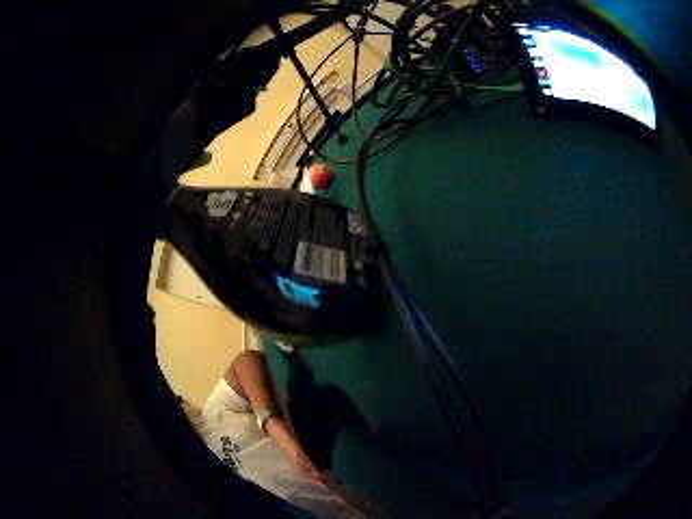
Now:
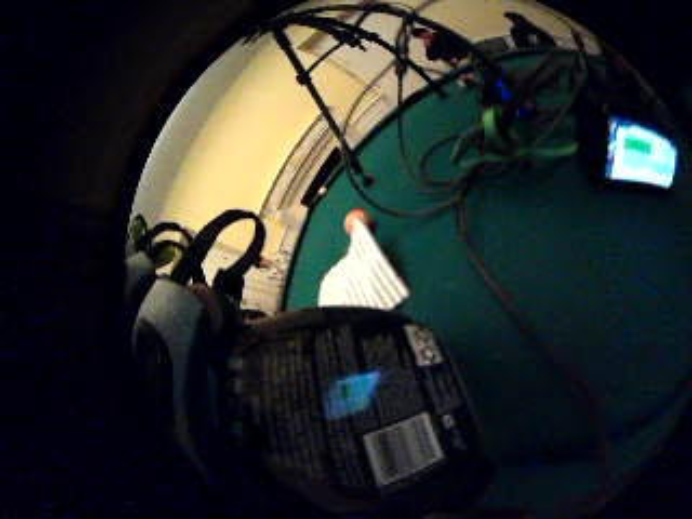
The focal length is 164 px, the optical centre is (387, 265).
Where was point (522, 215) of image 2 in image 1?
[441, 143]
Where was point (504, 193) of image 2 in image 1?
[432, 127]
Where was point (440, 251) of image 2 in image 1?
[366, 189]
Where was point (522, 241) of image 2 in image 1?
[433, 167]
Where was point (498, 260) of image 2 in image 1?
[406, 189]
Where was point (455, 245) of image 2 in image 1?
[377, 181]
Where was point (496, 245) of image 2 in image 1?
[408, 175]
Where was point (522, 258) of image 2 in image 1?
[428, 184]
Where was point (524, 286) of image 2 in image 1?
[423, 213]
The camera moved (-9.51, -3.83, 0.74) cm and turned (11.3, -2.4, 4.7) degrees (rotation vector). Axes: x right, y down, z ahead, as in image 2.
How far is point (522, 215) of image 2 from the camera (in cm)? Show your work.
Same point in image 1: (441, 143)
Lens distortion: too large to triangulate
Depth: about 13.7 cm
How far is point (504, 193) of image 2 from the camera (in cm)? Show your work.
Same point in image 1: (432, 127)
Lens distortion: too large to triangulate
Depth: about 15.7 cm
